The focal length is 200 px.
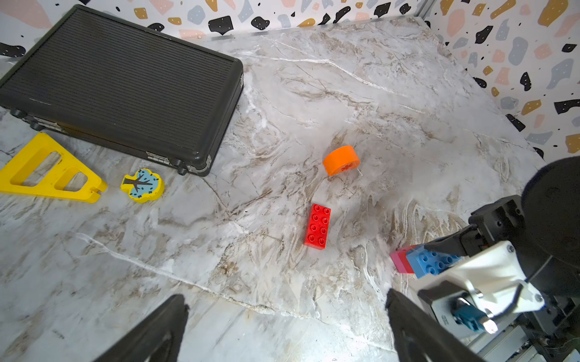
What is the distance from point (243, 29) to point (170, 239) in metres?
0.50

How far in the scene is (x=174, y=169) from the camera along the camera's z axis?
34.3 centimetres

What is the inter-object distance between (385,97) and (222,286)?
1.686ft

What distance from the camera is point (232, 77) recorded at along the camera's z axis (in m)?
0.35

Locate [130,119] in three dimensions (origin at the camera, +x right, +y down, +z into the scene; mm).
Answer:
(-227, -93, 297)

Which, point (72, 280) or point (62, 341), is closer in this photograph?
point (62, 341)

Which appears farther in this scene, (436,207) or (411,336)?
(436,207)

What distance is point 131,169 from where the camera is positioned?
332 millimetres

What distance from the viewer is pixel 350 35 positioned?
564mm

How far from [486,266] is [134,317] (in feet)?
1.28

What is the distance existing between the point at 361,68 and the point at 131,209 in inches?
22.54

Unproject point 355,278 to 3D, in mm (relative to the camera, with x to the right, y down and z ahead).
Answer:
(110, 136, 326)

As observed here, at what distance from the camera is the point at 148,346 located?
0.223ft

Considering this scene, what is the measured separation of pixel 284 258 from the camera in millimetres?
320

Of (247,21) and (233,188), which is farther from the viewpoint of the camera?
(247,21)

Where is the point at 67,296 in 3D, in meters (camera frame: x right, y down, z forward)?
(-0.280, 0.130, 0.259)

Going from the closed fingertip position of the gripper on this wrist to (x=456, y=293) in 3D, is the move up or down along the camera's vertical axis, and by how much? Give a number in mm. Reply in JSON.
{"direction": "down", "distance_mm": 28}

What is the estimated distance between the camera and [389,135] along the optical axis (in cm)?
45.1

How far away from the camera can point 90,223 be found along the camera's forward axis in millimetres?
294

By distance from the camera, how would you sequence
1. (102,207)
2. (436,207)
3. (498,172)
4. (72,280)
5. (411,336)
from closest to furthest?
(411,336)
(72,280)
(102,207)
(436,207)
(498,172)

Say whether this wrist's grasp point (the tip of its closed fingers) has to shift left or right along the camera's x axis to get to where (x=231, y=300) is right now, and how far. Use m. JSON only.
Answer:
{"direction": "left", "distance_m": 0.078}

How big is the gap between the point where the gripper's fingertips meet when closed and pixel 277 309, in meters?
0.23

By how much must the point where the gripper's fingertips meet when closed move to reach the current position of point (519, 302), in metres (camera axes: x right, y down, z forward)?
(0.194, 0.039, 0.074)

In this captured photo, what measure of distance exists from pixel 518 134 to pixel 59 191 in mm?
960

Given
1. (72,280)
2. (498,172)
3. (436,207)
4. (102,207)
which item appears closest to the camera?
(72,280)

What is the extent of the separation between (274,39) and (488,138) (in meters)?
0.58

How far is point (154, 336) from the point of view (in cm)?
7.1
